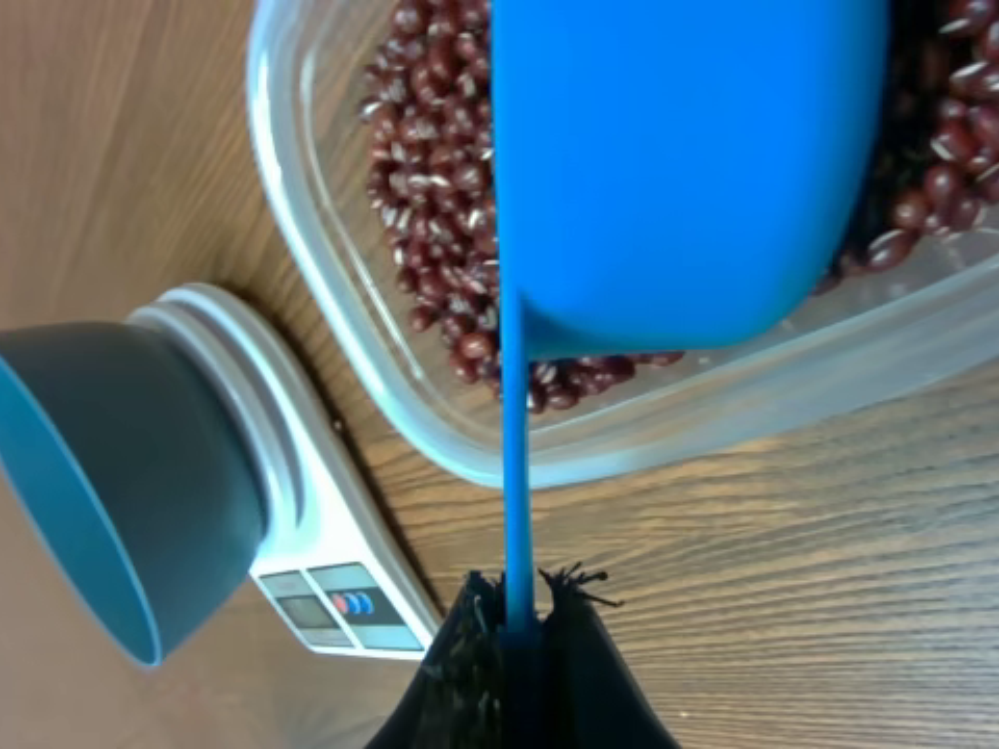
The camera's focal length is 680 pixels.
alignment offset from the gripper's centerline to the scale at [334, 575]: 108 millimeters to the left / 166 millimeters down
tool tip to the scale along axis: 197 millimeters
